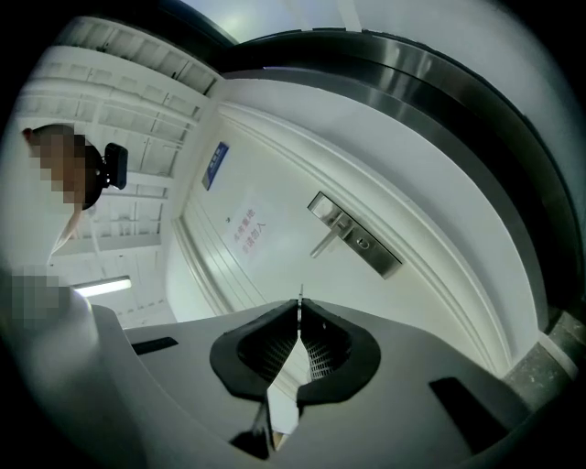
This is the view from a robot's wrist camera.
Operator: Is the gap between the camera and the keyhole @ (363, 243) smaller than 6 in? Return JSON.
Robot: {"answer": false}
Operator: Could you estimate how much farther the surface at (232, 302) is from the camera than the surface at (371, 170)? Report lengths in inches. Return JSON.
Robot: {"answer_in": 15.3}
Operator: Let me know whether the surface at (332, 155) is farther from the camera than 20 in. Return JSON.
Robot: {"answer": false}
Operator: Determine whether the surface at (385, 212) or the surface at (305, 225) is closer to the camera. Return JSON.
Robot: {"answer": "surface at (385, 212)"}
